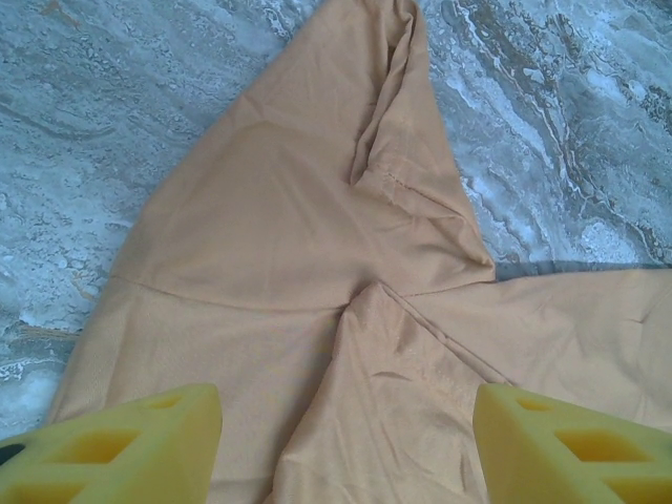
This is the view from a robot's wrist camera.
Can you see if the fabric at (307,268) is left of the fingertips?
Yes.
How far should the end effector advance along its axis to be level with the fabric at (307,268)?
About 0.102m.
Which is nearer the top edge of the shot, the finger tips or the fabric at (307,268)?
The fabric at (307,268).
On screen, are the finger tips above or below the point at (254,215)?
Below.
